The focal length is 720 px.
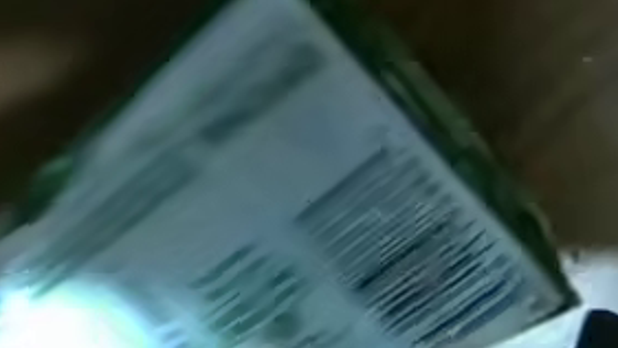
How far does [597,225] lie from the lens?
112 mm

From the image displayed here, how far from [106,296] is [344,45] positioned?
1.72 inches

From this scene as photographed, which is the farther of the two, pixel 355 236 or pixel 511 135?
pixel 511 135

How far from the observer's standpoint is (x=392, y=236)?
85mm

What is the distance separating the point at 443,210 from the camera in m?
0.083

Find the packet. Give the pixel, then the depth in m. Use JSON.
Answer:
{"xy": [262, 238], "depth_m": 0.085}

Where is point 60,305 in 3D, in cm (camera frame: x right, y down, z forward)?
(-3.2, 1.7, 9.2)

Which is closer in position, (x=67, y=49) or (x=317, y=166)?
(x=317, y=166)

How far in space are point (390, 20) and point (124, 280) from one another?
5.1 centimetres

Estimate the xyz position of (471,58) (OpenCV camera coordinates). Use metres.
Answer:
(0.023, -0.017, 0.103)

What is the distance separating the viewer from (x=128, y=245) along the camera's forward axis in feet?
0.286

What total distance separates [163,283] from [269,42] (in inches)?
1.31

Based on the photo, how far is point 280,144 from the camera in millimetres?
81

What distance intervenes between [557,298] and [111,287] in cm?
5.4

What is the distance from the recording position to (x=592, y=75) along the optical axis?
0.337ft

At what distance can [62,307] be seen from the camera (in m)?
0.092

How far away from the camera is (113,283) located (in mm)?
90
